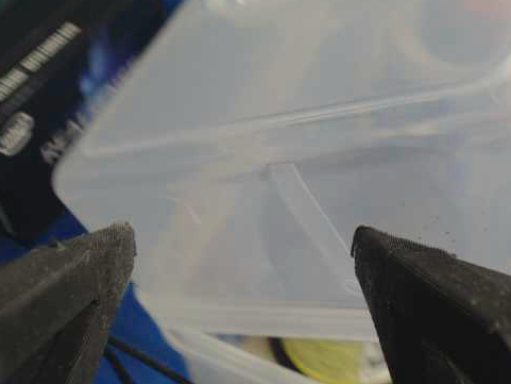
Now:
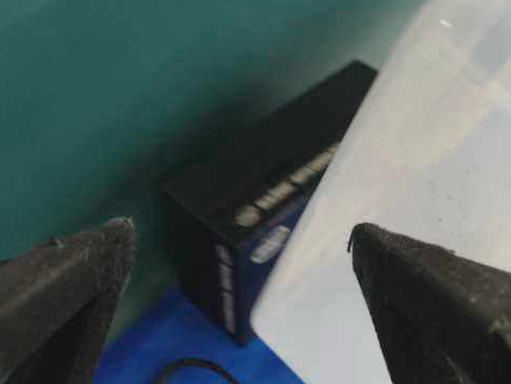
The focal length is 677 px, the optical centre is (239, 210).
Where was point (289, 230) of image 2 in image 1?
[36, 119]
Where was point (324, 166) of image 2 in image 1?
[56, 49]
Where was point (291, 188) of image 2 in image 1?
[25, 76]
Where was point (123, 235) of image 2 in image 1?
on the gripper
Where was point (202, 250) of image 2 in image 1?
out of view
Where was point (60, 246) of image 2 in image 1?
on the gripper
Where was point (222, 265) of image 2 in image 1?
out of view
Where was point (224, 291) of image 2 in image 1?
out of view
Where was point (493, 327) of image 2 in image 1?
on the gripper
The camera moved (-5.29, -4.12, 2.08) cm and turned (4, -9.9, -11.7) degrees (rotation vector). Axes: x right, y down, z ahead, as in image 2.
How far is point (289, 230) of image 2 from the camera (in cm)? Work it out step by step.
Same point in image 1: (36, 119)
Lens distortion: small
Without the rotation = (36, 119) rotated by (-4, 9.9, 11.7) degrees = (176, 143)
Shift in x = 176 − 289 = -113 px
Pixels from centre = 176 − 239 = -63 px
Depth = (focal length × move right − pixels from centre × move ahead) / shift = (677 × (-5.29) − (-63) × 2.08) / (-113) = (-3581.33 − (-131.04)) / (-113) = -3450.29 / (-113) = 30.5 cm
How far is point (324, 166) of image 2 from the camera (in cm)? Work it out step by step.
Same point in image 1: (56, 49)
Lens distortion: small
Without the rotation = (56, 49) rotated by (-4, 9.9, 11.7) degrees = (208, 81)
Shift in x = 208 − 324 = -116 px
Pixels from centre = 208 − 239 = -31 px
Depth = (focal length × move right − pixels from centre × move ahead) / shift = (677 × (-5.29) − (-31) × 2.08) / (-116) = (-3581.33 − (-64.48)) / (-116) = -3516.85 / (-116) = 30.3 cm
